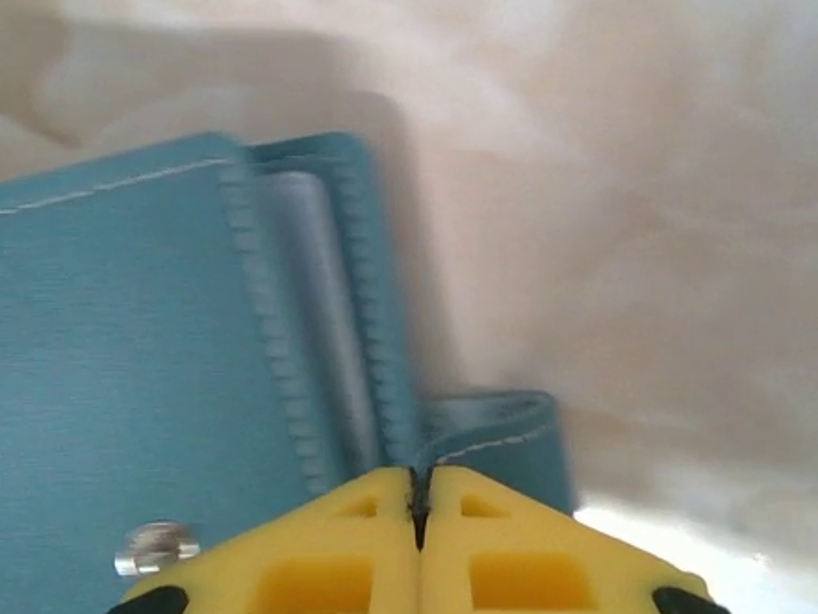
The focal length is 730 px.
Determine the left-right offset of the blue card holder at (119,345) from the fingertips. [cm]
4.0 centimetres to the left.
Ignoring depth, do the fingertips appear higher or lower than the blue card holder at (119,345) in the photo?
The fingertips are lower in the photo.
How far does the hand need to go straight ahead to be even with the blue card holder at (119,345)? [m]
Around 0.012 metres forward.
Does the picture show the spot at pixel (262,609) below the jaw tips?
Yes.
